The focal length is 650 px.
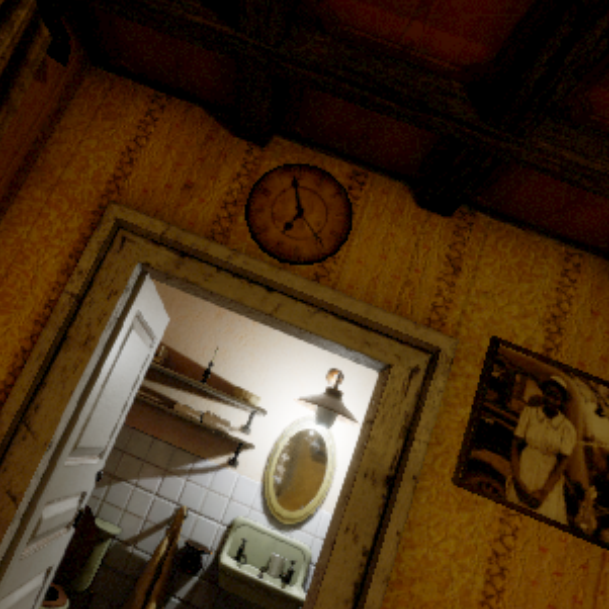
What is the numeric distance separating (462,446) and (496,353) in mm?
391

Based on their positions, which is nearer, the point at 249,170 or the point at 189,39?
the point at 189,39

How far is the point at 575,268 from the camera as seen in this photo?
9.32 ft

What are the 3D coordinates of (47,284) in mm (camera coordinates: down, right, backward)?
(-91, -1047, -2557)

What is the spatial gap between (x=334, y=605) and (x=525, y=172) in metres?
1.71

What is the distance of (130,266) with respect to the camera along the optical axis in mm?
2601

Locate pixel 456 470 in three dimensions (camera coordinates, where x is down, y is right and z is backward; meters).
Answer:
(0.60, 0.55, -2.59)

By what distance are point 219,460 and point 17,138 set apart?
3.26 m

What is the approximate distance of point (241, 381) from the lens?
5221 mm

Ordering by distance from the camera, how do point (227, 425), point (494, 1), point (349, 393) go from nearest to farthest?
1. point (494, 1)
2. point (227, 425)
3. point (349, 393)

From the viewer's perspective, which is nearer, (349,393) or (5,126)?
(5,126)

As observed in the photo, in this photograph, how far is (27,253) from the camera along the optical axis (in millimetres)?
2570

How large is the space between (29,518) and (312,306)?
52.9 inches

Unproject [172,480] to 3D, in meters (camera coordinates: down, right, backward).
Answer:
(1.28, -1.01, -5.01)

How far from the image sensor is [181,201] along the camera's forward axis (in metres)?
2.69

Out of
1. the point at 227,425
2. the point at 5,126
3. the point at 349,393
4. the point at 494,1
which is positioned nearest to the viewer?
the point at 494,1

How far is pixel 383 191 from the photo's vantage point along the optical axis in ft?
9.23

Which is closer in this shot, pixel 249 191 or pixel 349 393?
pixel 249 191

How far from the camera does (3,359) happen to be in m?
2.48

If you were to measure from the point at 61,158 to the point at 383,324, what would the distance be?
1.53 meters

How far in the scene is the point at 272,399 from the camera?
17.1ft

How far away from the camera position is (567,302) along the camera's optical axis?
2.80m

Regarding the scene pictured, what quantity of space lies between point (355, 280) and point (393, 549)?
0.99 m
